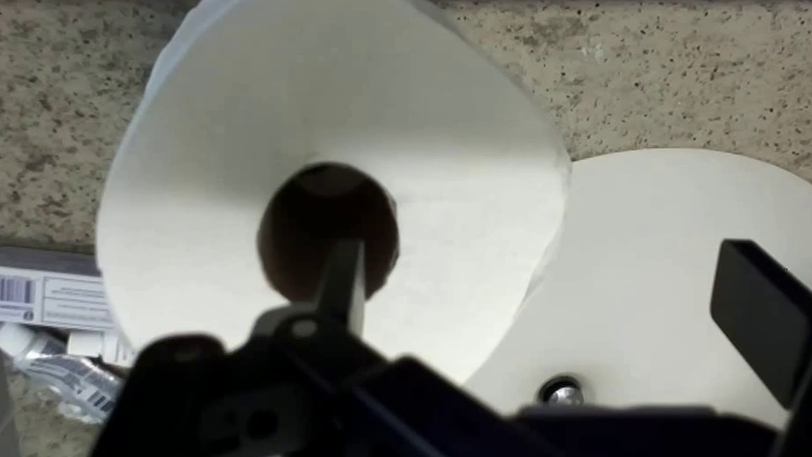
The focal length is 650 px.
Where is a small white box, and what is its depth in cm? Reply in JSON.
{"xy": [40, 288], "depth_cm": 37.2}
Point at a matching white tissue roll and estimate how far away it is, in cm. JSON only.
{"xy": [316, 74], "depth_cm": 16.4}
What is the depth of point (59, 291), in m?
0.374
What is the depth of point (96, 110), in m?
0.378
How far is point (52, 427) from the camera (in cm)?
42.5
